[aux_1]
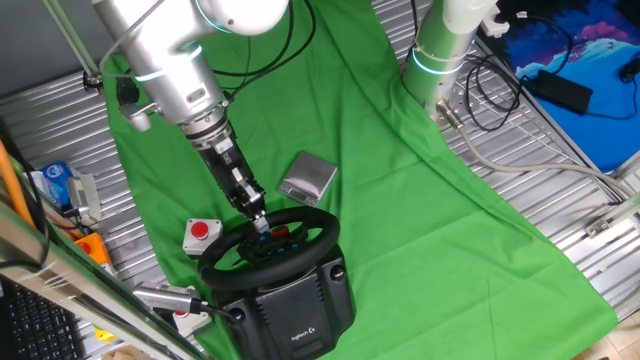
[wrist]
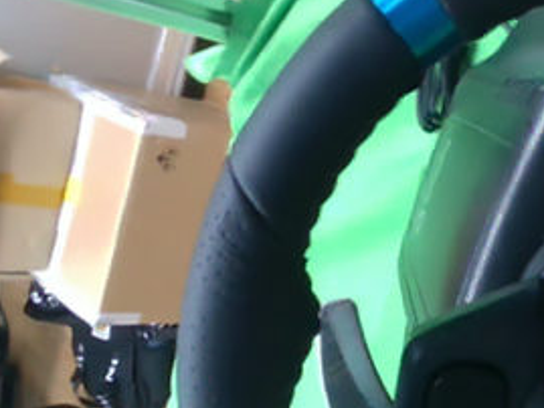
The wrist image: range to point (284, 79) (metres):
0.23
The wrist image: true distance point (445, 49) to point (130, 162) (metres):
1.55
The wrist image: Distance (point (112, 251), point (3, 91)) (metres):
0.36
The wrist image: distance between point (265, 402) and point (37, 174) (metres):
1.69
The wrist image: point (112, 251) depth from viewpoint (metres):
1.77
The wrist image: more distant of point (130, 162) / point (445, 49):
point (130, 162)
